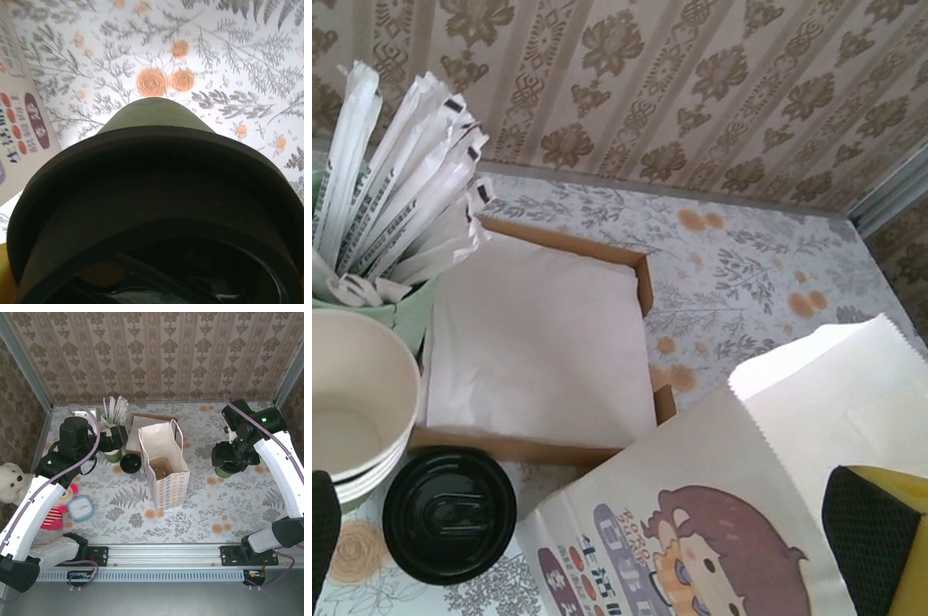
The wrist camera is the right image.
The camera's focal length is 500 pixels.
Measure the width of the loose black lid at 450,514 from the image. Use a full sentence.

From the image, the width of the loose black lid at 450,514 is estimated at 8.9 cm.

I want to know how far the loose black lid at 450,514 is from the camera. Use a full sentence.

Seen from the camera, the loose black lid at 450,514 lies at a depth of 35.5 cm.

